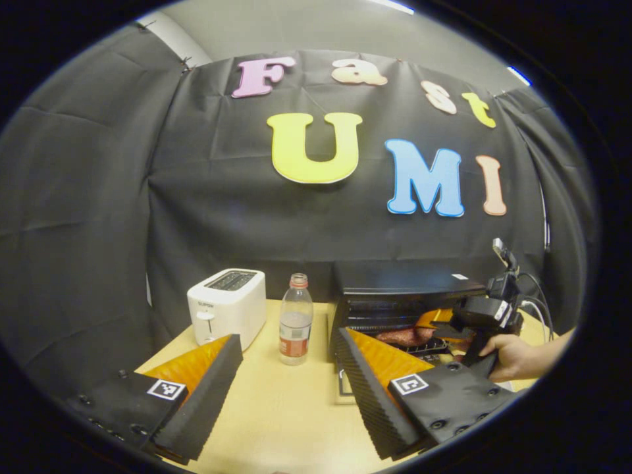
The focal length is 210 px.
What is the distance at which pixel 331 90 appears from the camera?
0.681 meters

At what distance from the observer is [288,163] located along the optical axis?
2.300ft

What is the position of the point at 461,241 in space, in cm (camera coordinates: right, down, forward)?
(62.6, 1.7, 74.4)

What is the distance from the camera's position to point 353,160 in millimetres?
708

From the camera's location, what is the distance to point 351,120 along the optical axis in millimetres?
695

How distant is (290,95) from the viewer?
678mm

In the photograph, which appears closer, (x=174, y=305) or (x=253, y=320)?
(x=253, y=320)

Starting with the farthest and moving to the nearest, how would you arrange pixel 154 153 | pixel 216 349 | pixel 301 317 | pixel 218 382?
pixel 154 153 > pixel 301 317 > pixel 216 349 > pixel 218 382

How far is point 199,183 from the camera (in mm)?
680

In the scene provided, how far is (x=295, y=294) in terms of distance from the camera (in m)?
0.376

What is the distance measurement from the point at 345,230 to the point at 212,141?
2.084 feet

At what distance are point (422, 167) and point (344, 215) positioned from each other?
0.400 meters

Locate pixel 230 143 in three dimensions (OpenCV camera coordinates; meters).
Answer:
(-0.309, -0.412, 0.681)

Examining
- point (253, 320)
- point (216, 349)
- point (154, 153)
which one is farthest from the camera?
point (154, 153)

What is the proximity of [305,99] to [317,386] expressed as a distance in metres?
1.027

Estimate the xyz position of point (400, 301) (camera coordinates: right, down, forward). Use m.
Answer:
(0.169, 0.138, 0.371)

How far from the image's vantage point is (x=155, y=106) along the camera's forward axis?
546mm

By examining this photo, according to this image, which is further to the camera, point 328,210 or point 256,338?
point 328,210

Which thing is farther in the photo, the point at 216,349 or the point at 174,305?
the point at 174,305

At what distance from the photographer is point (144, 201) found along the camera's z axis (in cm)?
60.0

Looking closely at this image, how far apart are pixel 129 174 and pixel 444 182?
122.1 cm

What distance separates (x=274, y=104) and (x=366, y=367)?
0.920 metres

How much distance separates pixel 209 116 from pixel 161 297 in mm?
925
